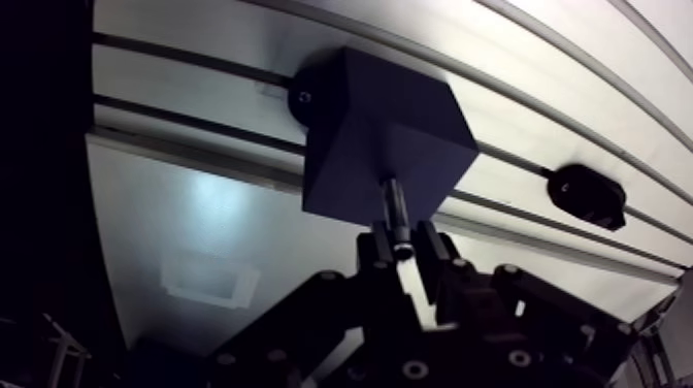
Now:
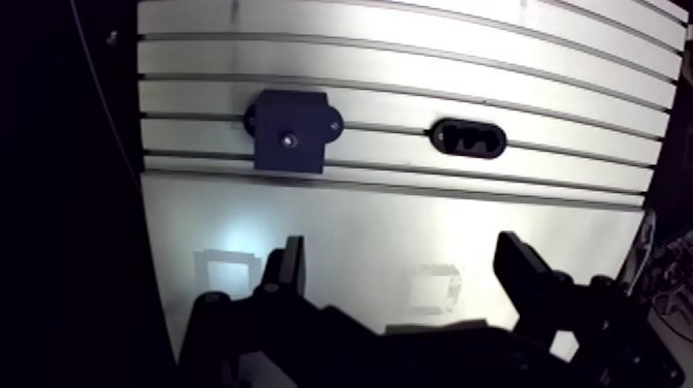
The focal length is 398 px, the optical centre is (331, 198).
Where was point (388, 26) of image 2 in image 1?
[583, 18]
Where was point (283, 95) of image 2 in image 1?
[385, 80]
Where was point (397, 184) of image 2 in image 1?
[479, 221]
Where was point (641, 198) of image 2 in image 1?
[681, 271]
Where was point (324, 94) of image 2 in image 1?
[446, 85]
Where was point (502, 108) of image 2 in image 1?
[633, 167]
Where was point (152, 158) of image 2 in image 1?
[105, 109]
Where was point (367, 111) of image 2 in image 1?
[492, 127]
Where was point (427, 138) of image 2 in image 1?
[543, 180]
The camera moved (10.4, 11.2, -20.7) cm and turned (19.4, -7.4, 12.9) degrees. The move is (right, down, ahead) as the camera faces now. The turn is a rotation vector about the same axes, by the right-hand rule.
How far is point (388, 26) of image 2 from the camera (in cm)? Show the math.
In image 1: (583, 18)
Lens distortion: too large to triangulate
Depth ≈ 42.0 cm
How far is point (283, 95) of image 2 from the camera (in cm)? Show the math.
In image 1: (385, 80)
Lens distortion: small
Without the rotation = (385, 80) rotated by (-19.4, 7.4, -12.9) degrees = (422, 202)
Shift in x = 422 - 283 = 139 px
Pixels from centre = 422 - 331 = 91 px
Depth = (focal length · move right - pixels from centre · move ahead) / shift = (398 · 10.4 - 91 · (-20.7)) / 139 = (4139.2 - (-1883.7)) / 139 = 6022.9 / 139 = 43.3 cm
